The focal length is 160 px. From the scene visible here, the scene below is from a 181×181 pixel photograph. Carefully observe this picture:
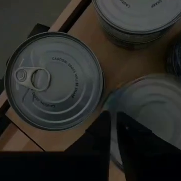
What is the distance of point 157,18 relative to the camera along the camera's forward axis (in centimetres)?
12.8

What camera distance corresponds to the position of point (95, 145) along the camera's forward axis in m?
0.062

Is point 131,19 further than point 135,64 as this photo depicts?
No

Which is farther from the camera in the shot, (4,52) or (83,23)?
(4,52)

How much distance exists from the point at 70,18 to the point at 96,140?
20.4 cm

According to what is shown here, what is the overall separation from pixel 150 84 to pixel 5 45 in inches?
41.51

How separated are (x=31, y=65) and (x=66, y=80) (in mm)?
34

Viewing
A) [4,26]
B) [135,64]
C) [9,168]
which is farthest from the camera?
[4,26]

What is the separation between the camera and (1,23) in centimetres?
98.5

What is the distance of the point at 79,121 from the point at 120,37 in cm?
8.8

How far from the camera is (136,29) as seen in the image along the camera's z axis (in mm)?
131

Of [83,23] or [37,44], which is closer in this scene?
[37,44]

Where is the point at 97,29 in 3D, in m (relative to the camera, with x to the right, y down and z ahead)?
(0.009, -0.074, 0.198)

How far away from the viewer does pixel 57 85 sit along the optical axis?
0.144 meters

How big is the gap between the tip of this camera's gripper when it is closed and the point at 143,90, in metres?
0.030

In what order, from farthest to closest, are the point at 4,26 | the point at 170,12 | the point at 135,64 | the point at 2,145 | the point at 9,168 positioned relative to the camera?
1. the point at 4,26
2. the point at 2,145
3. the point at 135,64
4. the point at 170,12
5. the point at 9,168

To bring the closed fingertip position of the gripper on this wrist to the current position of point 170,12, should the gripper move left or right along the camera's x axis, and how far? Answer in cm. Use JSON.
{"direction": "right", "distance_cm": 4.7}

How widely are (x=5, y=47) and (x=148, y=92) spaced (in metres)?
1.052

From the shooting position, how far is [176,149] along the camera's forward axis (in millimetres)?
60

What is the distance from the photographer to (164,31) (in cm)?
14.1

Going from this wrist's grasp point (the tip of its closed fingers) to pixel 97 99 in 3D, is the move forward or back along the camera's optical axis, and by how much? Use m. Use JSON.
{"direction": "forward", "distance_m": 0.031}

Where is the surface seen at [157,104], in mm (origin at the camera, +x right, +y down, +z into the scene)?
(49, 10, 115)

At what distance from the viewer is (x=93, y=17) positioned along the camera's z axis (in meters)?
0.200

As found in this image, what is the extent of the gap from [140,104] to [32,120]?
94 millimetres

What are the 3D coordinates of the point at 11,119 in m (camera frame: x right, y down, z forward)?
(-0.103, 0.038, 0.218)

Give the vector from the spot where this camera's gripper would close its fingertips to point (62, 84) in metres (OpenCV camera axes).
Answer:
(-0.041, -0.026, 0.035)

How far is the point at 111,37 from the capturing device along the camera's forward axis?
17.3 centimetres
